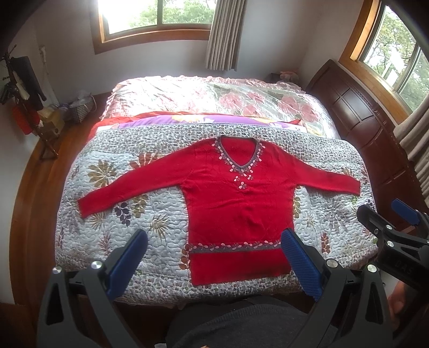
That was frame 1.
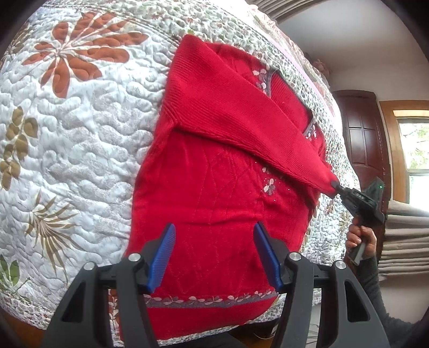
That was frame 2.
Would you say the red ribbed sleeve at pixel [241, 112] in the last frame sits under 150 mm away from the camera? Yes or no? No
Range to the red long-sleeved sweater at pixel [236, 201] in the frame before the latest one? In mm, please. 596
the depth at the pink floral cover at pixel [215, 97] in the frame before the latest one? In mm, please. 1227
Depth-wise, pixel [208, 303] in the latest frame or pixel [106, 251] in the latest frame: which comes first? pixel [106, 251] in the latest frame
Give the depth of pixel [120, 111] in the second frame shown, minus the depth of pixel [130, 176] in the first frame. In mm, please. -436
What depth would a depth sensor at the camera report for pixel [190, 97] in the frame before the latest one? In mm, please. 1192
